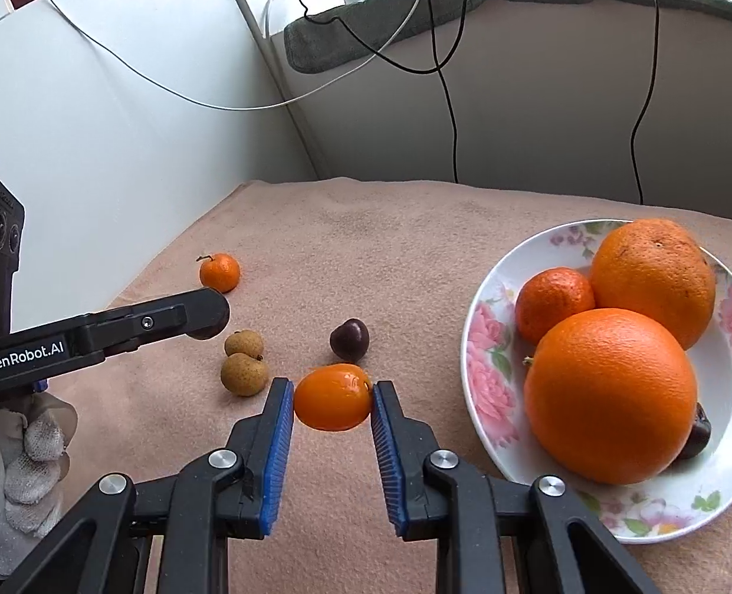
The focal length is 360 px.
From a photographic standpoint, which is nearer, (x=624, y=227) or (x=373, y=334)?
(x=624, y=227)

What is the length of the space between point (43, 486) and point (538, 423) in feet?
0.712

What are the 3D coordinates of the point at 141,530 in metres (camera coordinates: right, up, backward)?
(-0.048, -0.052, -0.056)

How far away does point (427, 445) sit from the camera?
87 millimetres

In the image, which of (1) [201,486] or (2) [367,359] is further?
(2) [367,359]

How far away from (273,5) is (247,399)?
567 mm

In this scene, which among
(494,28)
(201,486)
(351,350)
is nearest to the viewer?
(201,486)

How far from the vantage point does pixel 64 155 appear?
0.261 m

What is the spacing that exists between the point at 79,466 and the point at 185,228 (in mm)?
317

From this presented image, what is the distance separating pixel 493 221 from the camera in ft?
0.866

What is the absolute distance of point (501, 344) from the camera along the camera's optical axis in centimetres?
16.6

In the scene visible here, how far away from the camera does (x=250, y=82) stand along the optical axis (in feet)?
1.472

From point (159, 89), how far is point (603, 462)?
20.15 inches

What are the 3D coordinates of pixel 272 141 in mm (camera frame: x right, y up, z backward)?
(-140, 241, -510)

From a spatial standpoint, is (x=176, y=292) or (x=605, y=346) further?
(x=176, y=292)

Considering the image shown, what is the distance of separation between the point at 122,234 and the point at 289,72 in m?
0.337

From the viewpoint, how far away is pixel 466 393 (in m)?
0.142

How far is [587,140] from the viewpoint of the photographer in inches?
12.68

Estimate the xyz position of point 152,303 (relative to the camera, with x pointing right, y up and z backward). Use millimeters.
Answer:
(-91, -3, -137)

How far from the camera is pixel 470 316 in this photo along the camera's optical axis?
6.69 inches

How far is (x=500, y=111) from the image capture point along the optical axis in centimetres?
35.7

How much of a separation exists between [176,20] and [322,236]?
1.198 ft

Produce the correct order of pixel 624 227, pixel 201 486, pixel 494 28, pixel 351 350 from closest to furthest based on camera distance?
pixel 201 486 < pixel 624 227 < pixel 351 350 < pixel 494 28
